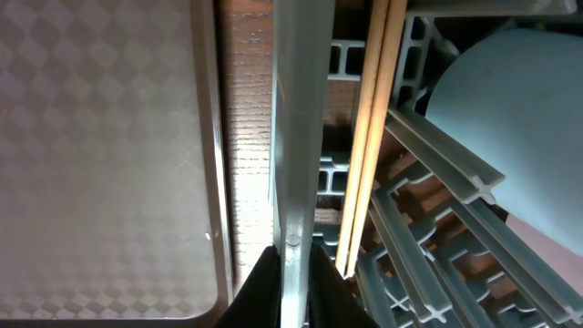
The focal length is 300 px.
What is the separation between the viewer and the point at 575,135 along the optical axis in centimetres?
8.0

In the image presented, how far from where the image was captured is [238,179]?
18.8cm

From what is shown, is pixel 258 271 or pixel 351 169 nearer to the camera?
pixel 258 271

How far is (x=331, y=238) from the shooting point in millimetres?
186

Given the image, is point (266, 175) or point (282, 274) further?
point (266, 175)

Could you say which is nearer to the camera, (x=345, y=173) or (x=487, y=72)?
(x=487, y=72)

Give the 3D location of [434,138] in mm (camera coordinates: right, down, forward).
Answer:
(55, -9, 113)

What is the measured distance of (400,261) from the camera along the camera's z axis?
13.3 cm

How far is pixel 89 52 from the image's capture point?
5.96 inches

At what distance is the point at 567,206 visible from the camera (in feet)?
0.264

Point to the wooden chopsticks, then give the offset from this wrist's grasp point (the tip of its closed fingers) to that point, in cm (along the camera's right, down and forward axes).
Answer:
[369, 137], offset (4.1, -4.8, 5.6)

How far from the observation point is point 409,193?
0.629 feet

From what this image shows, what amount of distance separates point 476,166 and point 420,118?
45 mm

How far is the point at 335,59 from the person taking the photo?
0.143m

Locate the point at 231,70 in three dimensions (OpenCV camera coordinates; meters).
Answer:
(-0.031, -0.049, 0.158)

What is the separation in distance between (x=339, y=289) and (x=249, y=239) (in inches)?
5.78

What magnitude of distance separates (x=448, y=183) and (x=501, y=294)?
19.3 cm

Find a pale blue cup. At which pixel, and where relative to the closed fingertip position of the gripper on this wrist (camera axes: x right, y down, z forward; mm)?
(518, 137), offset (75, -43, 0)

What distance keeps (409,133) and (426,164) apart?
23mm
